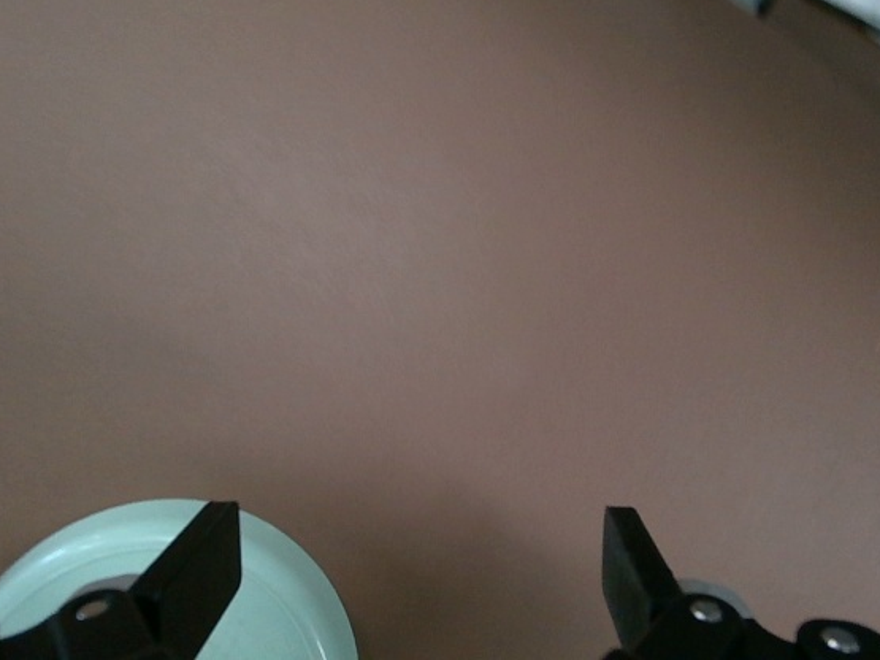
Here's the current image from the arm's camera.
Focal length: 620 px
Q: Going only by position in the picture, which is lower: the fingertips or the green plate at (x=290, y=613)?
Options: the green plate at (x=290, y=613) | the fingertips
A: the green plate at (x=290, y=613)
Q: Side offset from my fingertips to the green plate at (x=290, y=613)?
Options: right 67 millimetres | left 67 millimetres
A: left 67 millimetres
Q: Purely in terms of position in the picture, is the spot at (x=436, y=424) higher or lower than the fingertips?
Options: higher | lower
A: higher
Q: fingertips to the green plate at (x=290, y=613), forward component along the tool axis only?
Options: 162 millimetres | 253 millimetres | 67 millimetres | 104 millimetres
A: 104 millimetres
